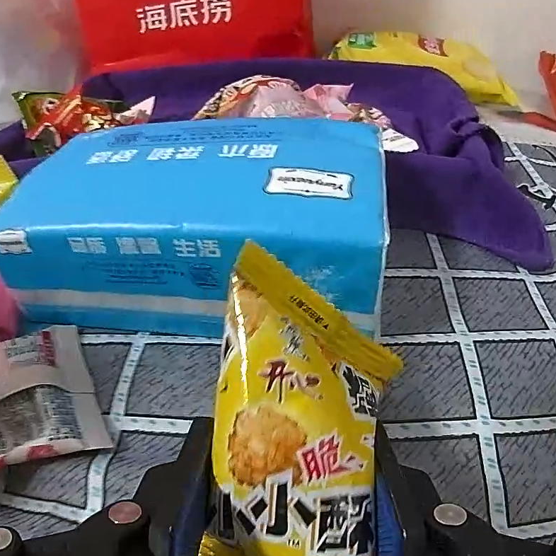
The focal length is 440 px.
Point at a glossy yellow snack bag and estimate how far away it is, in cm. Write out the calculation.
Position in the image: (300, 383)
Edges: (214, 432), (372, 449)
Apparent size = sqrt((372 - 214)^2 + (449 - 432)^2) = 159 px
True size: about 3.6 cm
Depth = focal length * true size / apparent size = 440 * 3.6 / 159 = 10.0 cm
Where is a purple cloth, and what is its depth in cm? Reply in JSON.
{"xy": [450, 188], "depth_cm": 18.9}
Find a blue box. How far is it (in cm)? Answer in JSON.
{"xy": [128, 229], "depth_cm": 12.9}
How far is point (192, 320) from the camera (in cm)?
15.9
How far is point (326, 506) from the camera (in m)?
0.089
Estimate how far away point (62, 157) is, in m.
0.163
